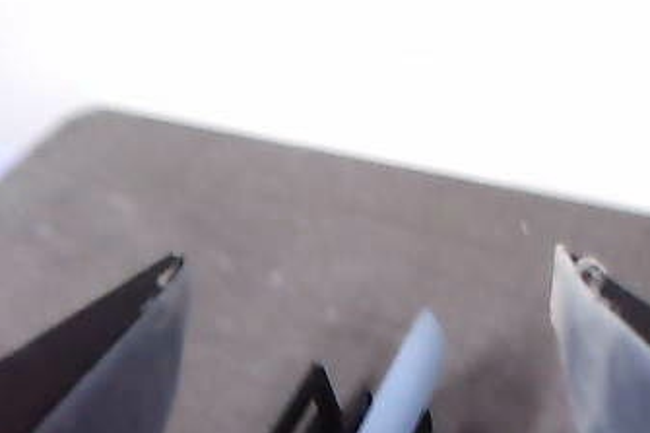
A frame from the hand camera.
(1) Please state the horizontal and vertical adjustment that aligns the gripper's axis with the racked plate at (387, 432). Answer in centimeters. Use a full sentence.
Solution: Aligning the claw with the racked plate at (387, 432) in the gripper's own frame takes 0.2 cm to the right and 30.9 cm down.
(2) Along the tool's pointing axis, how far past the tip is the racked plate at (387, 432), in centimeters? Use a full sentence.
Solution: The axial distance from the jaws to the racked plate at (387, 432) is 31.6 cm.
